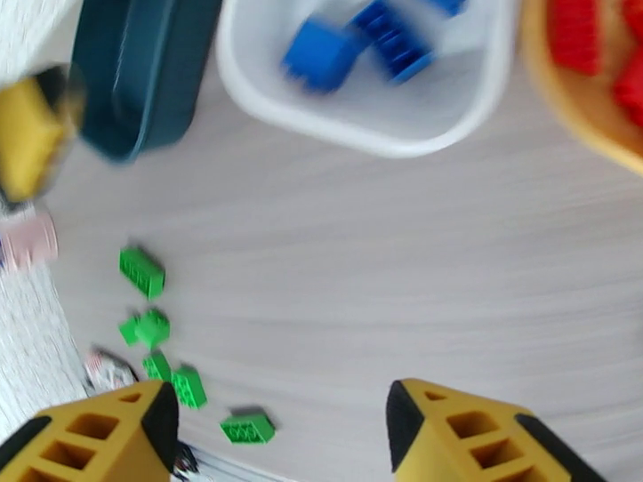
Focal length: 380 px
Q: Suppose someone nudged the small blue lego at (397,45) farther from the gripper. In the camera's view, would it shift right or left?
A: right
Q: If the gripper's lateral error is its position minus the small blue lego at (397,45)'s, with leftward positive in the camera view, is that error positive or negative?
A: positive
